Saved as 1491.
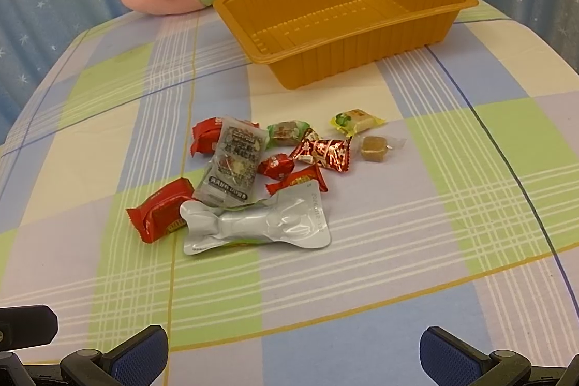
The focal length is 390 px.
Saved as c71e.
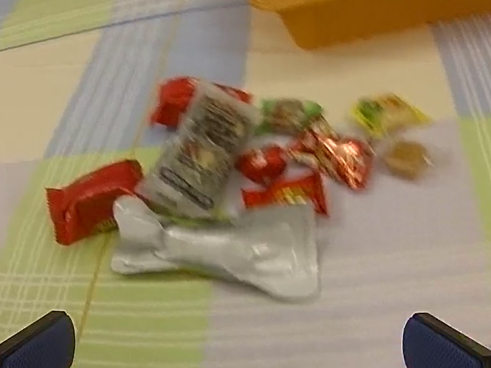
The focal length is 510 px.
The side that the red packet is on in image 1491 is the left.
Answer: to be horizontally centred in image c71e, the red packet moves right.
